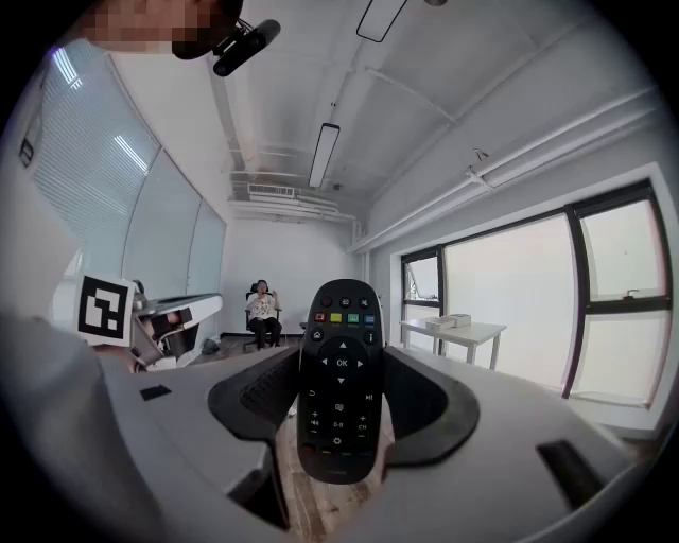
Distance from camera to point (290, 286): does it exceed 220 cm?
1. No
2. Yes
2. Yes
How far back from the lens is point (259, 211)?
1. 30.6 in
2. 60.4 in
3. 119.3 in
3. 119.3 in
